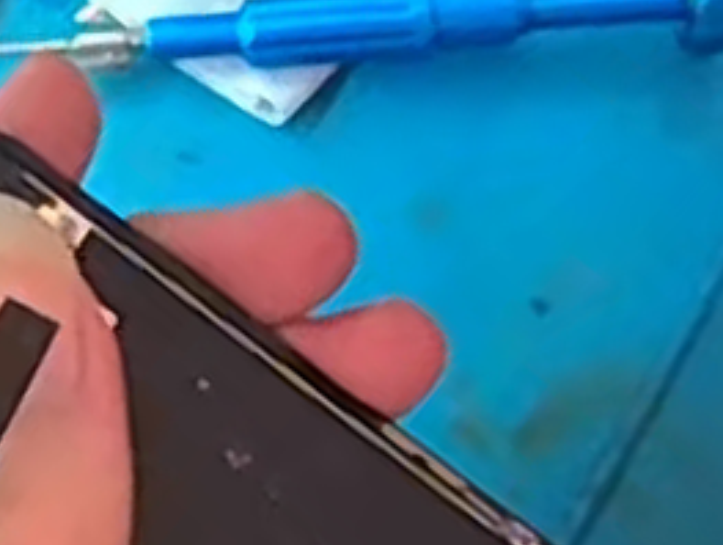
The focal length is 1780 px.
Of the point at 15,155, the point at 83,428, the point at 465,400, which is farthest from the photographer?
the point at 465,400

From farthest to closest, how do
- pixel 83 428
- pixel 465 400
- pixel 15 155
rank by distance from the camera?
1. pixel 465 400
2. pixel 15 155
3. pixel 83 428

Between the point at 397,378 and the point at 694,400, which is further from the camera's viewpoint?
the point at 694,400

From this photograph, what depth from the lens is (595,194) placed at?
290 millimetres

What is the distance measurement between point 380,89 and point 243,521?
4.53 inches

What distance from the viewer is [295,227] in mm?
197

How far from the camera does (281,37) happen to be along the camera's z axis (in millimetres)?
285

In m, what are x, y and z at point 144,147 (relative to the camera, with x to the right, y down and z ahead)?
(-0.035, -0.020, 0.286)

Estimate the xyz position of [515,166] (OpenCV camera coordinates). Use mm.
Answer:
(25, -17, 291)

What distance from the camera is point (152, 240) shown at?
0.194 metres

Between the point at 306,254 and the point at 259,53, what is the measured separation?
3.72 inches

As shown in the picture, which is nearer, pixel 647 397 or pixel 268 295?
pixel 268 295

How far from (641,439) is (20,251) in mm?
135

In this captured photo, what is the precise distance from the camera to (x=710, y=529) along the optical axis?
0.275 metres

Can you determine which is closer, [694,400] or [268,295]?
[268,295]

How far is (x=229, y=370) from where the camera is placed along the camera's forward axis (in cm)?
19.4

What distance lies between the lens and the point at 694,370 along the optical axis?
0.924ft

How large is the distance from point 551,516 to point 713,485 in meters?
0.025

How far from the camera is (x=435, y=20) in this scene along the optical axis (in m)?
0.285

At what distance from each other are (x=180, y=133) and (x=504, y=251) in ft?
0.182

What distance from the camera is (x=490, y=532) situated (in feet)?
0.670

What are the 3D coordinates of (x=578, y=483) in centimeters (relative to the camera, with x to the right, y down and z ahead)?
(3.2, 3.1, 27.6)
